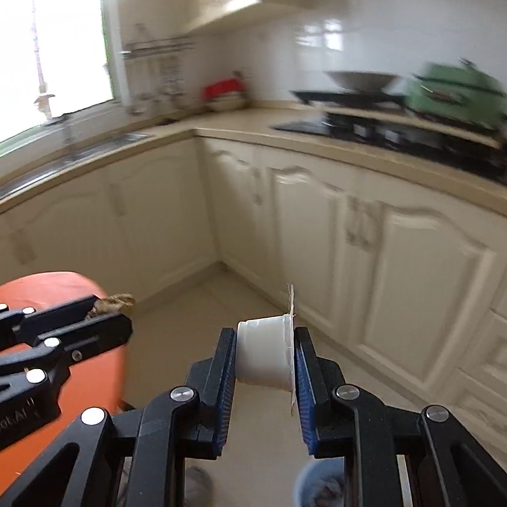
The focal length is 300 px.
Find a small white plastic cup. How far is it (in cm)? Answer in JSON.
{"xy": [266, 353], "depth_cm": 10.8}
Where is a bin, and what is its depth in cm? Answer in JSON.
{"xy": [318, 505], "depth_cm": 58.3}
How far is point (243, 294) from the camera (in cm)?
141.1
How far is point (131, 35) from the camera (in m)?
1.164
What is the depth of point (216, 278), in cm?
152.3
